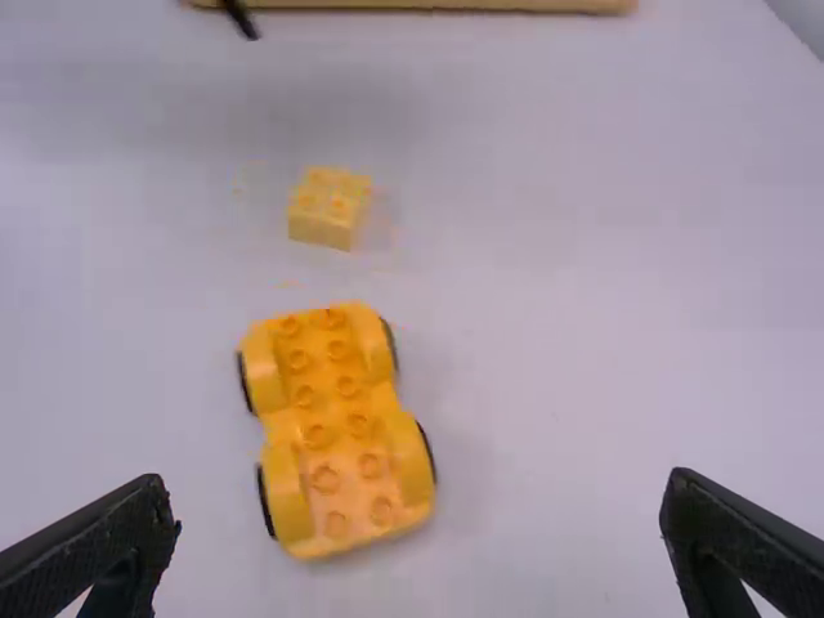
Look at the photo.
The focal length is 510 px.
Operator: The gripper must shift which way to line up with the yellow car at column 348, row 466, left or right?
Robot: My answer: left.
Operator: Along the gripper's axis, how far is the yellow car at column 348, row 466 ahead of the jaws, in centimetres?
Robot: That'd be 6.8 cm.
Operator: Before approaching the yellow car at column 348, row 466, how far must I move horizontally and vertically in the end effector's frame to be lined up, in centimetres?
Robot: The gripper should go 2.4 cm to the left and 5.4 cm down.
